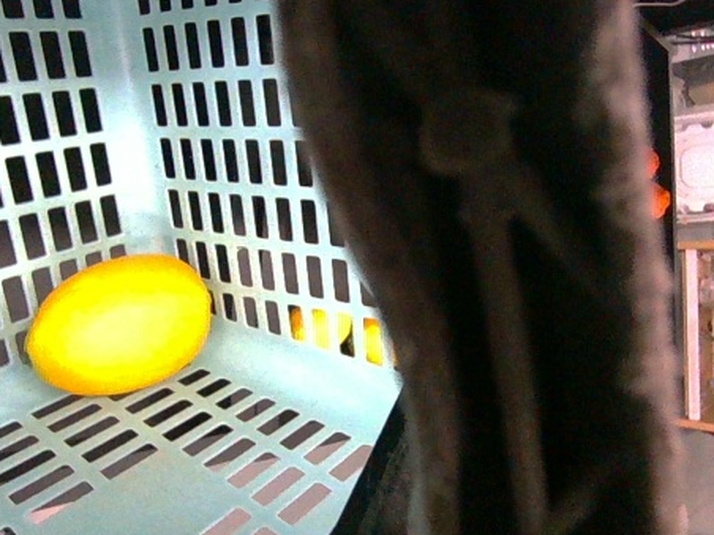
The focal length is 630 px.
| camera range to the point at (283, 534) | 9.2 in |
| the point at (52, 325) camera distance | 11.8 in |
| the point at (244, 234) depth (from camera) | 12.8 in |
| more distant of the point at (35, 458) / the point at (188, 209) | The point at (188, 209) |
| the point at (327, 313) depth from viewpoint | 12.2 in |
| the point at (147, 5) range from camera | 12.1 in |
